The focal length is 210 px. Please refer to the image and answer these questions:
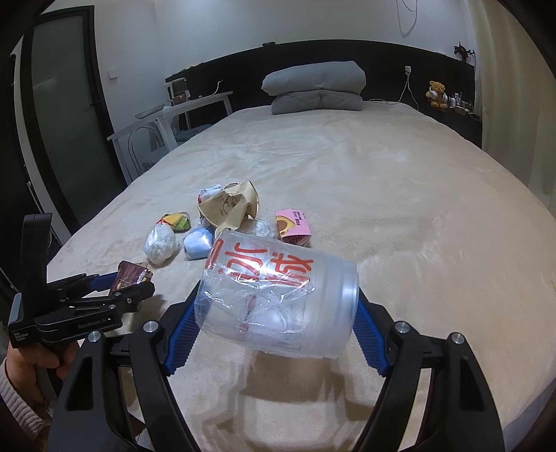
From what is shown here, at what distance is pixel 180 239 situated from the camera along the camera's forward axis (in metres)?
0.332

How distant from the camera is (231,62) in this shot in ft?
4.684

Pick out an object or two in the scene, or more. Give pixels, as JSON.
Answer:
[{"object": "clear cup", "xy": [278, 302]}]

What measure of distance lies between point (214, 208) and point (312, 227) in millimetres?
139

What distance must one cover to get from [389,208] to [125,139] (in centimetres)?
164.9

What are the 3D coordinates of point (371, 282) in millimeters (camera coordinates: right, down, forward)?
(105, 56, 213)

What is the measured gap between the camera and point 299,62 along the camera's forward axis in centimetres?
134.9

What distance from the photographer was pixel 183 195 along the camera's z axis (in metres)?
0.454

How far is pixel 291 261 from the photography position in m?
0.096

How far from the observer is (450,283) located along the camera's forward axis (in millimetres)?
180

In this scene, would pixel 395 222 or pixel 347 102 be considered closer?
pixel 395 222

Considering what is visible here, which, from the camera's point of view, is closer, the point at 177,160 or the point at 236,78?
the point at 177,160

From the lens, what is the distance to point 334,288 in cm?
8.8

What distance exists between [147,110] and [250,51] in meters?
1.080

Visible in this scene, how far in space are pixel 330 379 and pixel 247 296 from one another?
13.3 cm

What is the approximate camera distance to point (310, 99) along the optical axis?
3.841ft

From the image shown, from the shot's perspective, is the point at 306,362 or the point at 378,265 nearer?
the point at 306,362

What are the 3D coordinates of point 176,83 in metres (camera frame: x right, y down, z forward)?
(-0.794, -1.171, 1.270)
